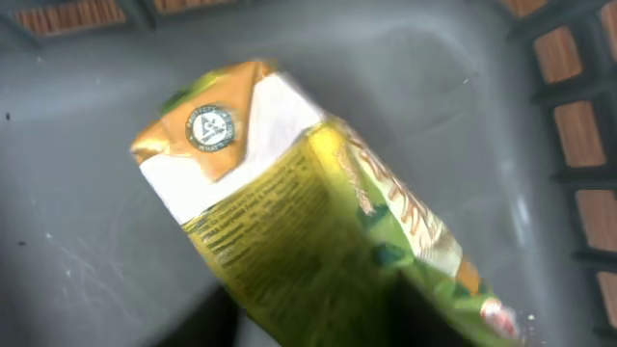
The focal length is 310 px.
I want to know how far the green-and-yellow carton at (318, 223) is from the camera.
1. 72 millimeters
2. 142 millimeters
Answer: 1
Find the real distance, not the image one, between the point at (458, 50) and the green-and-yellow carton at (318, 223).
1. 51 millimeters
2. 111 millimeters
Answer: 2
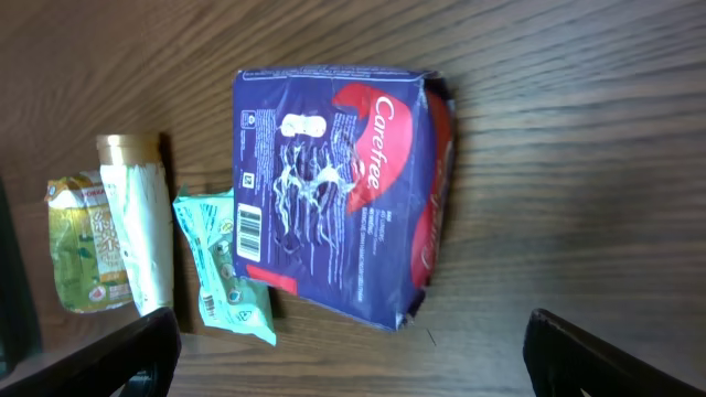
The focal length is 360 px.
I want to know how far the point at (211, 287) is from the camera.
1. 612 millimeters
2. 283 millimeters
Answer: 2
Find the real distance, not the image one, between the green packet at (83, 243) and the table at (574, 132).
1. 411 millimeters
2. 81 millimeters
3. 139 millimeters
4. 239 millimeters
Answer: 1
